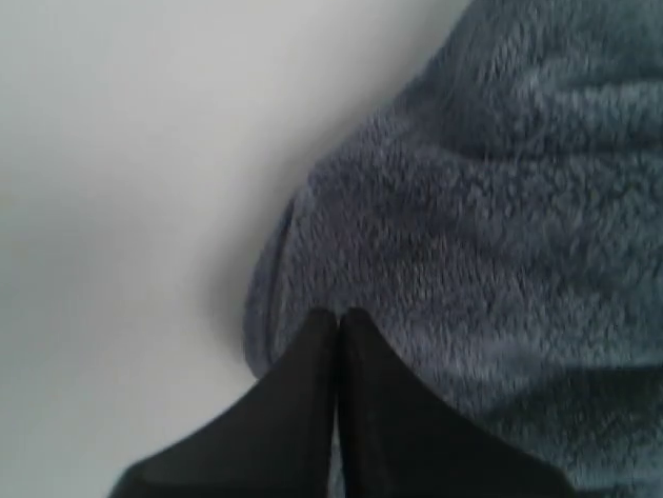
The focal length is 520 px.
Could you tell me how far apart the towel at (x=488, y=206) and the spot at pixel (x=45, y=179) really are?
around 18.4 cm
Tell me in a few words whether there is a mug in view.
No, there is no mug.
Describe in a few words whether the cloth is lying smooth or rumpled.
Rumpled, with folds
Between the towel at (x=488, y=206) and the spot at pixel (x=479, y=393), what's closest to the camera?
the towel at (x=488, y=206)
depth of the spot at pixel (x=588, y=221)
around 13.3 cm
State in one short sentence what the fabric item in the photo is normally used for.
It looks like a towel, which is normally used for drying or wiping things.
